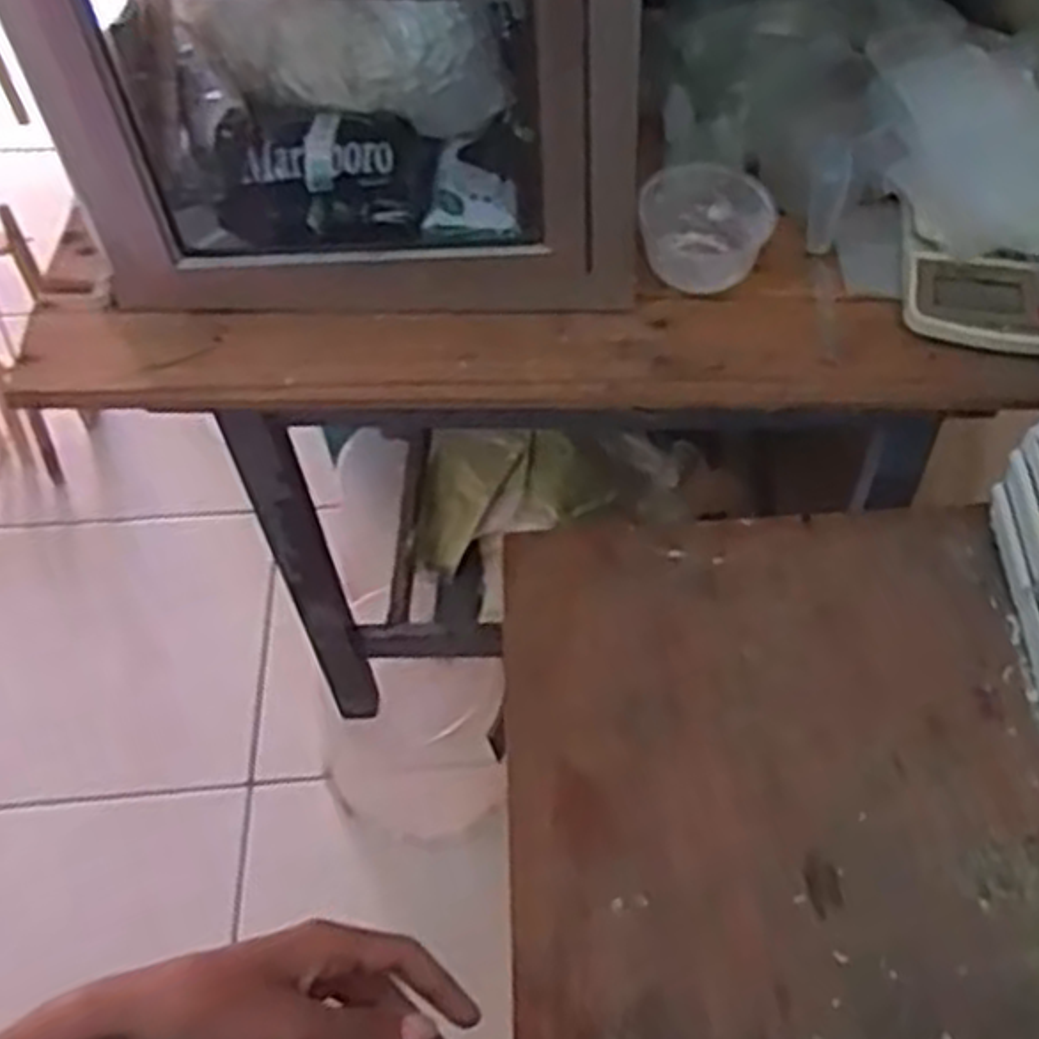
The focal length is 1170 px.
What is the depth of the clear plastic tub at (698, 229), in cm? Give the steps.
Endpoints: (638, 219), (777, 219)
Real span ≈ 10.3 cm
Span in pixels = 777 - 638 = 139 px
Depth = focal length · real span / span in pixels = 1170 · 10.3 / 139 = 86.7 cm
